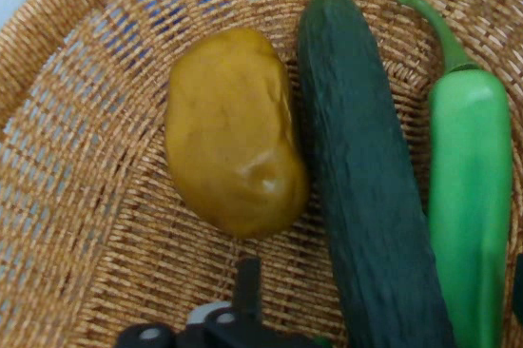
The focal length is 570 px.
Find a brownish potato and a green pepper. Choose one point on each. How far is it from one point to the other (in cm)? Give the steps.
Brownish potato: at (236, 131), depth ≈ 23.7 cm
Green pepper: at (472, 199), depth ≈ 22.4 cm
Gap in the image plane ≈ 9.7 cm
Depth gap = 23.7 - 22.4 = 1.3 cm
Distance = √(gap in the image plane² + depth gap²) = √(9.7² + 1.3²) = 9.8 cm
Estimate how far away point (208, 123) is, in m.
0.240
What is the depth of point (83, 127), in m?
0.279
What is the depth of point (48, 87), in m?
0.271
